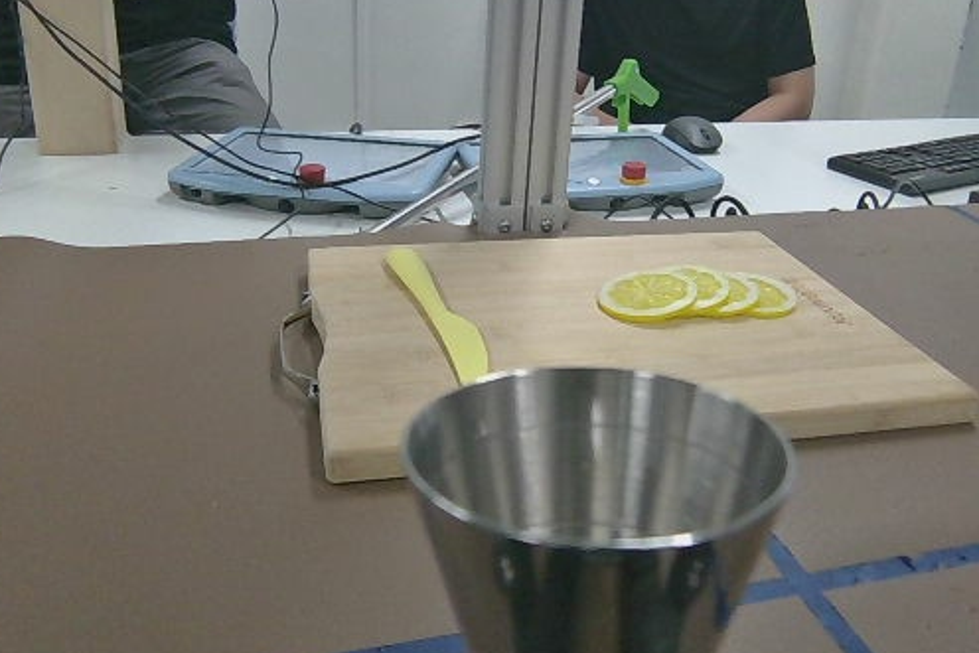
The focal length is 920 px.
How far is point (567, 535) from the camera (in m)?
0.146
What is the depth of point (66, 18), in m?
1.113
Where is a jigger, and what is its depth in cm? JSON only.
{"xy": [601, 504], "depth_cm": 14.6}
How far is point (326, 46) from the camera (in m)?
2.484
